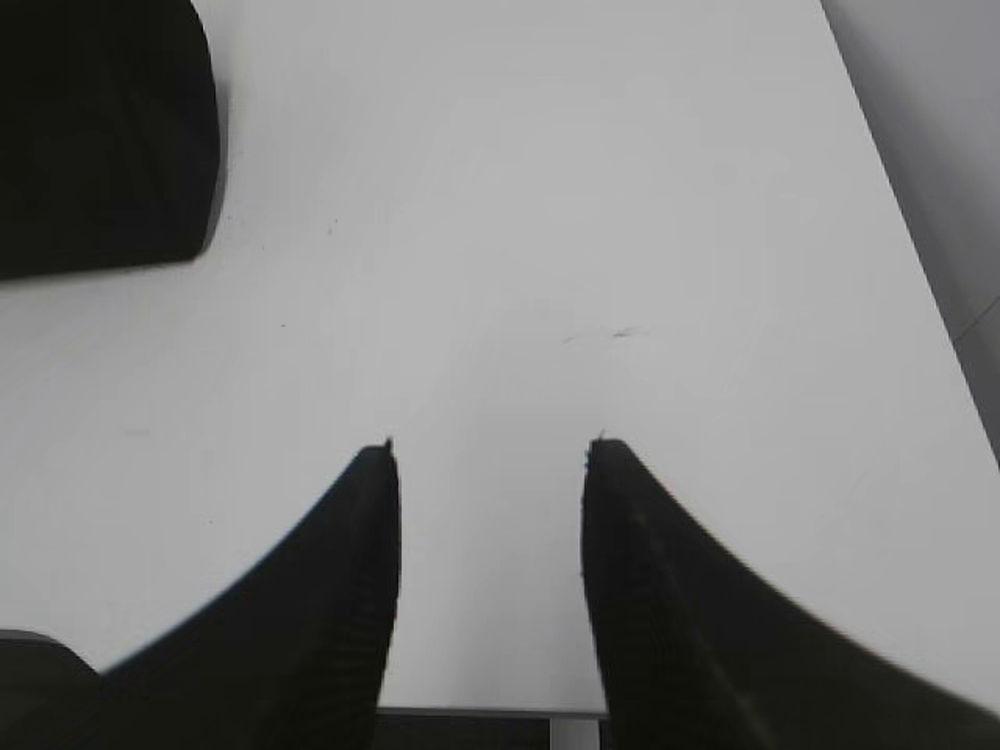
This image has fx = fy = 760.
Along the gripper's own axes, the bag at 94,127 is offset from the fingertips by 168 millimeters to the left, 21 millimeters up and 248 millimeters forward.
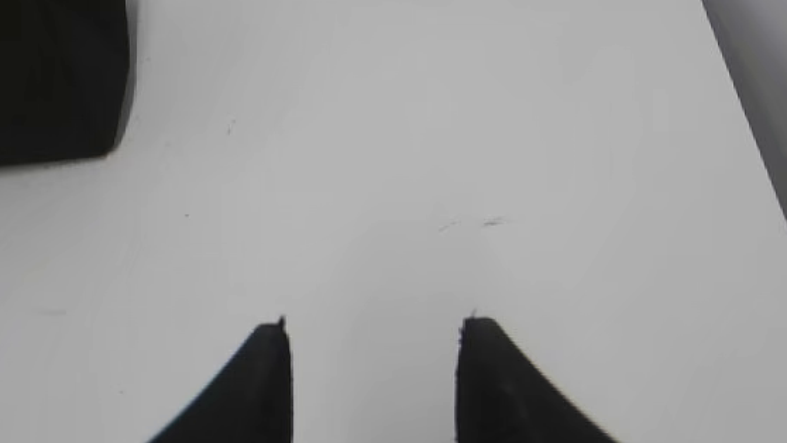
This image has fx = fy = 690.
Along the gripper's own axes, the bag at 16,48 is offset from the fingertips by 171 millimeters to the left, 15 millimeters up and 251 millimeters forward.
